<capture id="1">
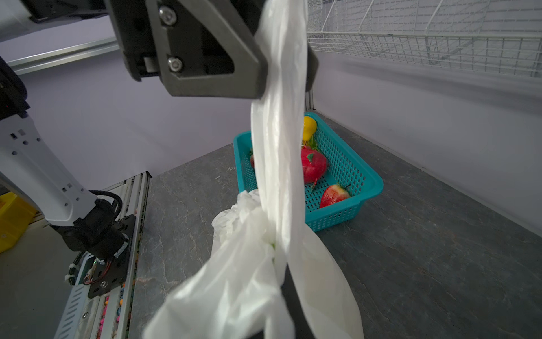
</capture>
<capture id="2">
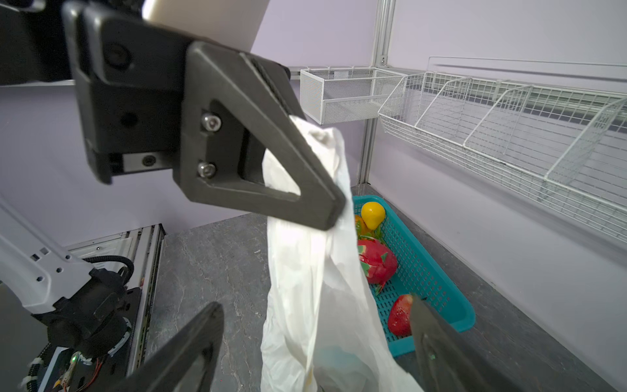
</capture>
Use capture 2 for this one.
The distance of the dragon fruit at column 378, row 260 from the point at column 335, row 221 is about 41.7 centimeters.
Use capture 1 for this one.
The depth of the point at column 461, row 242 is 34.4 centimeters.
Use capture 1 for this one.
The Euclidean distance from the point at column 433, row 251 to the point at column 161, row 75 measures 46.5 centimeters.
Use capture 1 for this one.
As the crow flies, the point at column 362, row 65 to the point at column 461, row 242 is 47.5 centimeters.
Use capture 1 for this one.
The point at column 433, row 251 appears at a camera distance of 34.2 centimeters.
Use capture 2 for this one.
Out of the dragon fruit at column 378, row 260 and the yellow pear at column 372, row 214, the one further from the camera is the yellow pear.
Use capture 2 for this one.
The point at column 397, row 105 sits 63.3 centimeters from the camera.
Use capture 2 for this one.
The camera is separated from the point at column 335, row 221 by 8.1 centimeters.
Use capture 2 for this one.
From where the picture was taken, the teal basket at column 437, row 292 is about 41.0 centimeters away.
